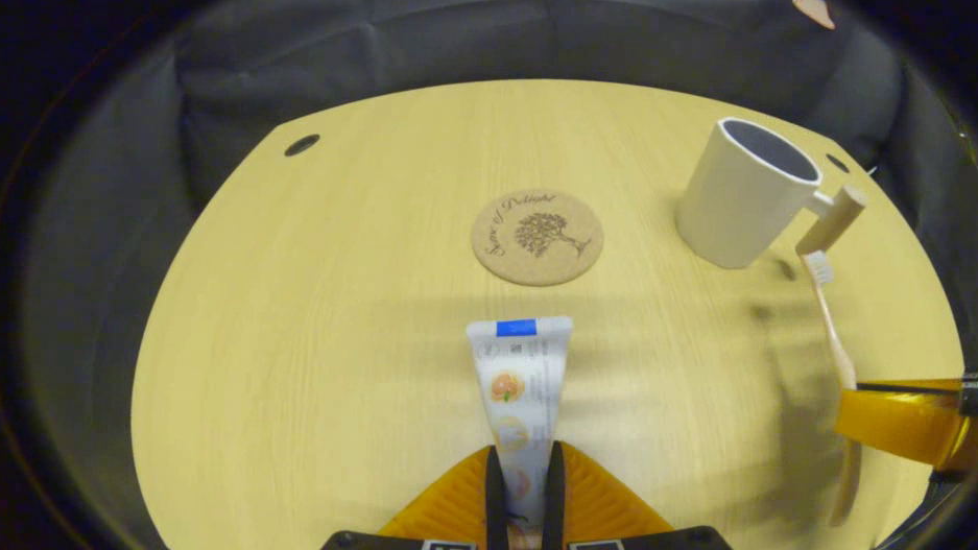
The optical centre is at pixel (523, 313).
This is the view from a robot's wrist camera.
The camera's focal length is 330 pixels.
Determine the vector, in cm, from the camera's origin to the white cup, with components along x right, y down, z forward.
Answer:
(13.4, -8.8, 14.5)
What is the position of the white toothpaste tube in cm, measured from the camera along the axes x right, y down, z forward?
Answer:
(-0.2, 1.6, 13.8)
